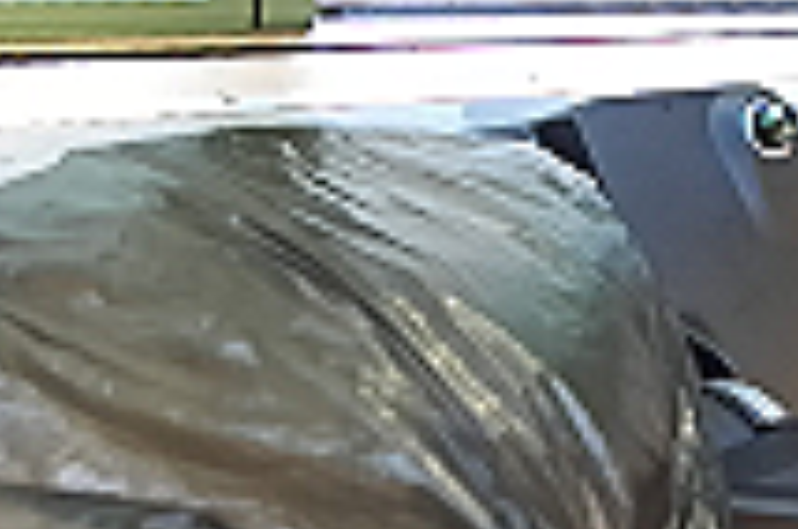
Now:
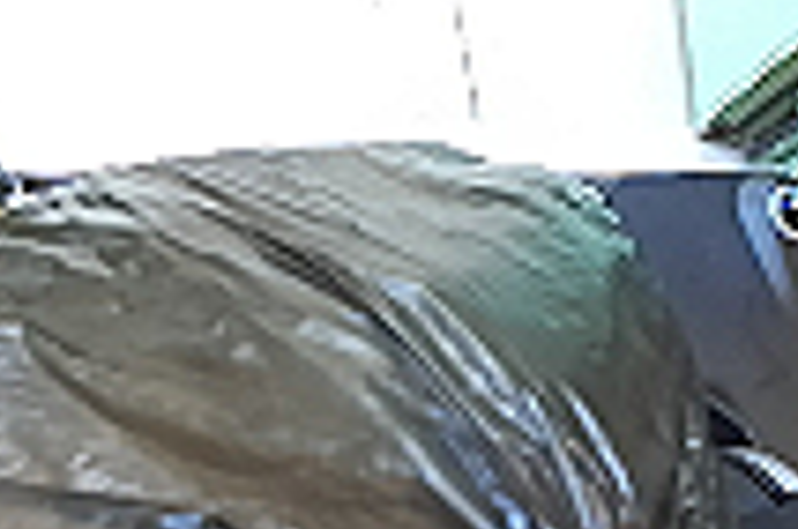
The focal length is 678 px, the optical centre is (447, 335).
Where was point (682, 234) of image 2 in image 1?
[654, 160]
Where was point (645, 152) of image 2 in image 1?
[618, 69]
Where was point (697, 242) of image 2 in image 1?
[670, 167]
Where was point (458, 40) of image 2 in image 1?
out of view
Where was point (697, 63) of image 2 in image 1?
out of view
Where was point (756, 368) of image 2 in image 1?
[733, 294]
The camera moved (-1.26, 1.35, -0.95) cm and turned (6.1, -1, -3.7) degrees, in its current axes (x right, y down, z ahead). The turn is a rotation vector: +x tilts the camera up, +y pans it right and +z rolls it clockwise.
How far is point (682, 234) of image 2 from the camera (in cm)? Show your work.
Match in image 1: (654, 160)
Lens distortion: small
With the camera's turn undone = (654, 160) rotated by (-6.1, 1, 3.7) degrees = (671, 248)
Shift in y = 248 - 234 = 14 px
Pixels from centre = 248 - 335 = -87 px
Depth = (focal length × move down - pixels from centre × move ahead) / shift = (678 × 1.35 - (-87) × (-0.95)) / 14 = (915.3 - 82.65) / 14 = 832.65 / 14 = 59.5 cm
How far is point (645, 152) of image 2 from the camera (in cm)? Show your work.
Match in image 1: (618, 69)
Lens distortion: small
With the camera's turn undone = (618, 69) rotated by (-6.1, 1, 3.7) degrees = (639, 160)
Shift in y = 160 - 152 = 8 px, too small to triangulate
Depth ≈ 100.9 cm
